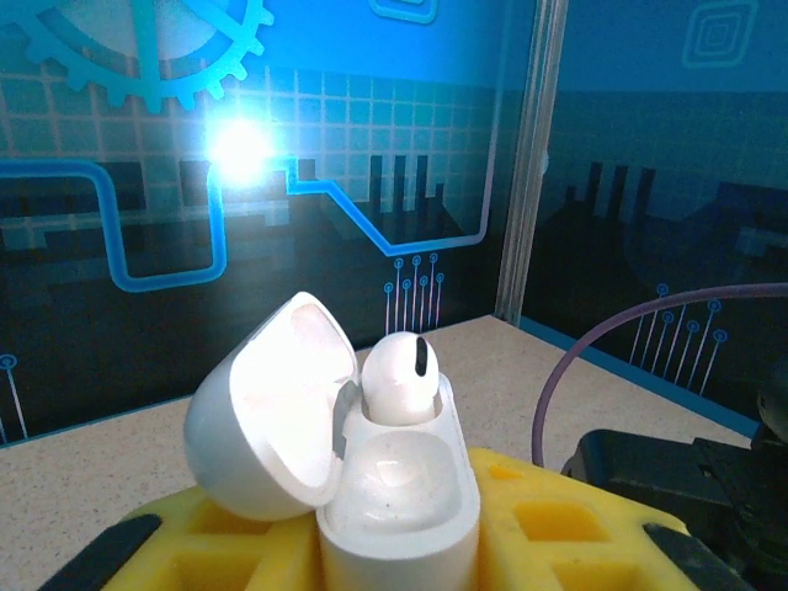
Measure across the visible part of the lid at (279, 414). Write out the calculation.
True size ≈ 2.2 cm
Opposite edges: (226, 358), (337, 475)
Apparent size = √((337 - 226)² + (475 - 358)²) = 161 px
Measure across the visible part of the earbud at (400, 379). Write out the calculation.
True size ≈ 1.4 cm
Opposite edges: (361, 379), (437, 379)
Apparent size = 437 - 361 = 76 px
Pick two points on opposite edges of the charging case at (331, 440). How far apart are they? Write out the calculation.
True size ≈ 3.9 cm
Opposite edges: (227, 359), (476, 554)
Apparent size = √((476 - 227)² + (554 - 359)²) = 316 px
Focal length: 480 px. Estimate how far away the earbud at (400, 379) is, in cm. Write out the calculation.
Depth = focal length · true size / apparent size = 480 · 1.4 / 76 = 8.8 cm
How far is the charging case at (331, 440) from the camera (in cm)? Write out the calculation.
Depth = focal length · true size / apparent size = 480 · 3.9 / 316 = 5.9 cm
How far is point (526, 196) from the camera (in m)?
0.87
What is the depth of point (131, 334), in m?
0.58
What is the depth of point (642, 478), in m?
0.18
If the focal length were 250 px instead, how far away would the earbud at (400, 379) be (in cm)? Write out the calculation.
Depth = focal length · true size / apparent size = 250 · 1.4 / 76 = 4.6 cm
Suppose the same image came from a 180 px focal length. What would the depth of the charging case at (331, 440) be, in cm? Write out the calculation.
Depth = focal length · true size / apparent size = 180 · 3.9 / 316 = 2.2 cm
